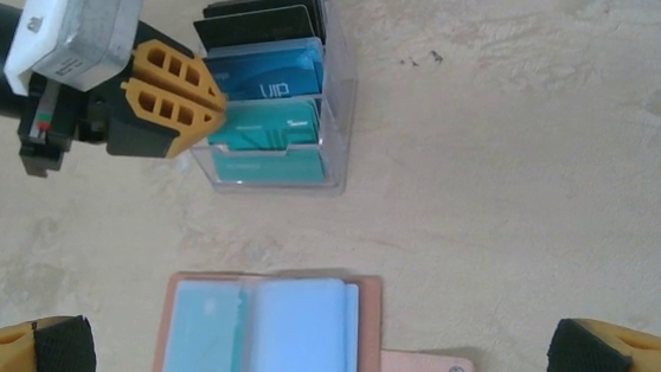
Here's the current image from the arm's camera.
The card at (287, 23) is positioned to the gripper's left.
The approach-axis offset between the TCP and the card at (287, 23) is 243 mm.
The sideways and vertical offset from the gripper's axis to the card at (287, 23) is 21 mm left and 22 mm up.
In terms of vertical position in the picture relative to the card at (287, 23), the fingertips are further down.
